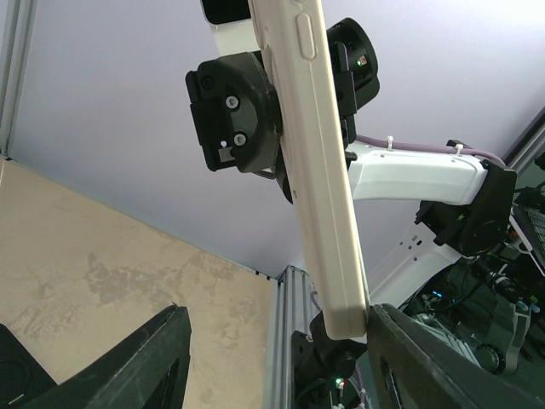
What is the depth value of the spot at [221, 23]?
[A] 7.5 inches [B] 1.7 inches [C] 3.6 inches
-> A
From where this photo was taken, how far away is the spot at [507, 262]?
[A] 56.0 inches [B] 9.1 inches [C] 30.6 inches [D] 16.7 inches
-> A
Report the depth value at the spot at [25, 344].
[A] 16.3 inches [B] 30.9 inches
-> A
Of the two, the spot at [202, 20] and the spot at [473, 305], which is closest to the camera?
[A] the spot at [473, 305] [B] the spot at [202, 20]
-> B
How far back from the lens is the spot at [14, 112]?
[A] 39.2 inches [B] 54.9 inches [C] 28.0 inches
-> C
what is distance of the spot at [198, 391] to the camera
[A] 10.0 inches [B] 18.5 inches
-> B
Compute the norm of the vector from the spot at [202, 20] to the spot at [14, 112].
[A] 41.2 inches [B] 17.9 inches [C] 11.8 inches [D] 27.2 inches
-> B
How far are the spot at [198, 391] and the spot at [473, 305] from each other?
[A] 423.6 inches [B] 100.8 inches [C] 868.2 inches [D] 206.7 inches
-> B
